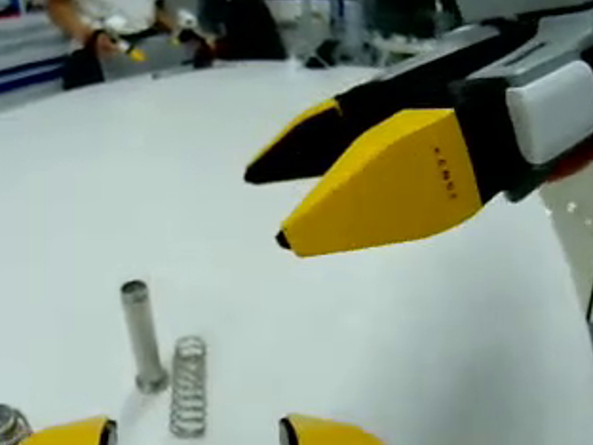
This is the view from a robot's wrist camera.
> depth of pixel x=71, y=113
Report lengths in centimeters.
Around 74.6 centimeters.
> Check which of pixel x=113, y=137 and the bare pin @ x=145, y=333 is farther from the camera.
Pixel x=113, y=137.
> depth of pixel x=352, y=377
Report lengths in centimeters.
Around 19.1 centimeters.
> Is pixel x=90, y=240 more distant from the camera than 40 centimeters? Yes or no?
No.
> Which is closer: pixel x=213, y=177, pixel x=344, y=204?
Pixel x=344, y=204.
